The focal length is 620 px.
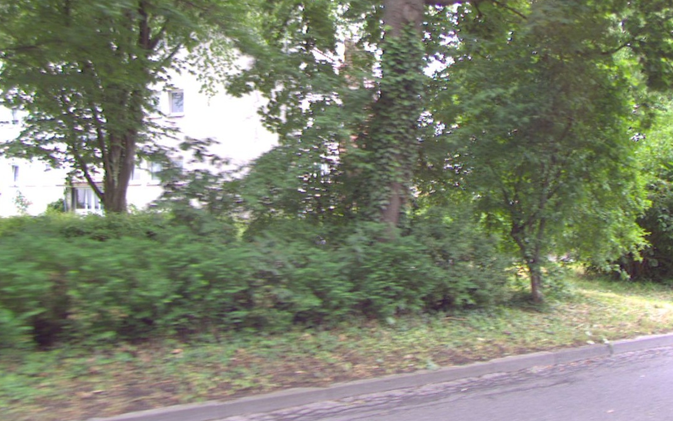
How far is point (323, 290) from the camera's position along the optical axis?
257 inches

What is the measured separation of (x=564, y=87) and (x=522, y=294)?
2910 millimetres

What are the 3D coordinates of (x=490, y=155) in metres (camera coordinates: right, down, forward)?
(2.22, -0.77, 9.29)

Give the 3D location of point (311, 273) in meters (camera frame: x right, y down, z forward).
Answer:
(-0.27, 0.64, 6.50)

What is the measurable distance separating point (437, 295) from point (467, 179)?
72.7 inches

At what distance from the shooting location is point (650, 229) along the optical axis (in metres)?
13.0

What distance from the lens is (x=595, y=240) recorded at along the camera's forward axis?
9.92 metres

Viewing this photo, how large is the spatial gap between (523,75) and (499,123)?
1800 mm

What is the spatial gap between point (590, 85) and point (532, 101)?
1.16 m

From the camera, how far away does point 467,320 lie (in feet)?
25.1

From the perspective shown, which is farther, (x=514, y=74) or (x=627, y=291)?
(x=627, y=291)

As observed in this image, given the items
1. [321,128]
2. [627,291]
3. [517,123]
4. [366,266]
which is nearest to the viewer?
[366,266]

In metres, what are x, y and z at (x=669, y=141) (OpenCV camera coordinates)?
(7.17, -1.43, 14.12)

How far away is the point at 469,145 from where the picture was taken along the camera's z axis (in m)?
8.88

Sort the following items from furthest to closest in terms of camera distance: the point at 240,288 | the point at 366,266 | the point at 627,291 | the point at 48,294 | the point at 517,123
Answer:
the point at 627,291
the point at 517,123
the point at 366,266
the point at 240,288
the point at 48,294

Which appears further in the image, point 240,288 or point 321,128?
point 321,128

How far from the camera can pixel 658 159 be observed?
1355 cm

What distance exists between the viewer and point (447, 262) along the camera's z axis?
8.04m

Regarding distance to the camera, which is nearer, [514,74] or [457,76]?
[457,76]

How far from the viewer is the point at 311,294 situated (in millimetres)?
6540

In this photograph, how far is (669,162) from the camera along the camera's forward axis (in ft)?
45.0

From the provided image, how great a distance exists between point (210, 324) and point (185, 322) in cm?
24

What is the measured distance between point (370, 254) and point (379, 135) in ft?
4.54
